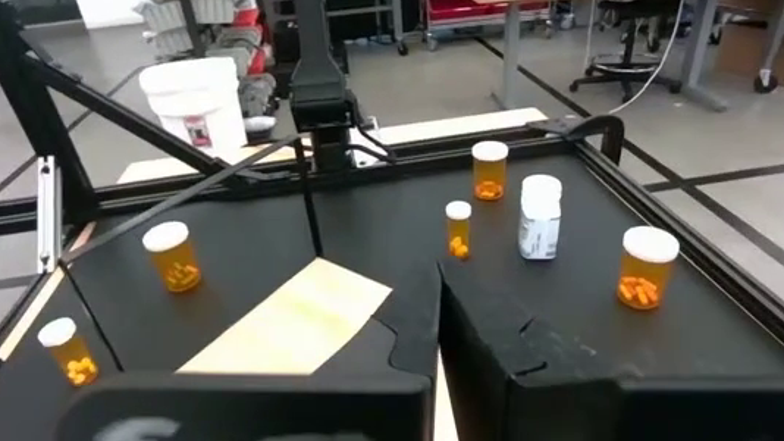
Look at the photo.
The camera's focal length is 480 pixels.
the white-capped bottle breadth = 3.9 centimetres
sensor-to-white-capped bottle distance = 49.1 centimetres
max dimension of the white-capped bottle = 9.1 centimetres
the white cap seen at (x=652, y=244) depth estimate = 42.4 centimetres
